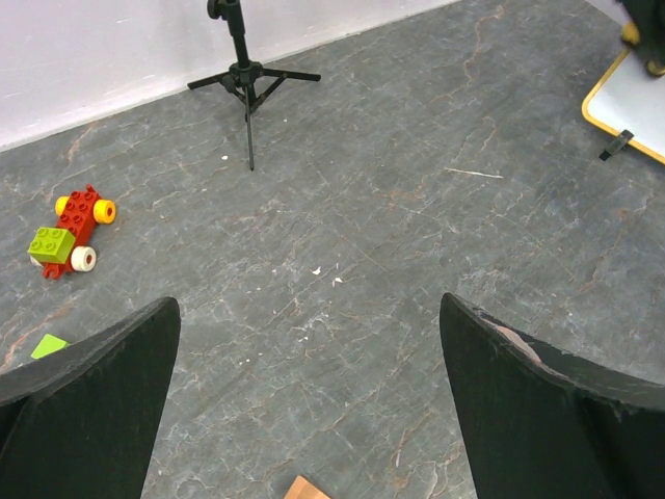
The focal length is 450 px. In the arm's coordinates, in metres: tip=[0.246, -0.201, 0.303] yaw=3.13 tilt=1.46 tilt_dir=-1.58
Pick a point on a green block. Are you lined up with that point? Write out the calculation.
Green block: at (51, 246)
Spot straight below the gripper: (324, 452)
Error right in the image ≈ -0.274 m
Error up in the image ≈ 0.189 m
Image right, in the arm's axes = (cos(yaw), sin(yaw)) = (cos(3.13), sin(3.13)) = (-1.000, 0.012)
Image up, in the arm's axes = (-sin(yaw), cos(yaw)) = (-0.012, -1.000)
Move = error right × image right + error up × image up = -0.274 × (-1.000, 0.012) + 0.189 × (-0.012, -1.000) = (0.272, -0.192) m
Goal = tip + move = (0.246, -0.201) + (0.272, -0.192) = (0.518, -0.393) m
Length of the move = √(0.272² + (-0.192)²) = 0.333 m
Lined up (within 0.02 m)? 0.333 ≥ 0.02, so no
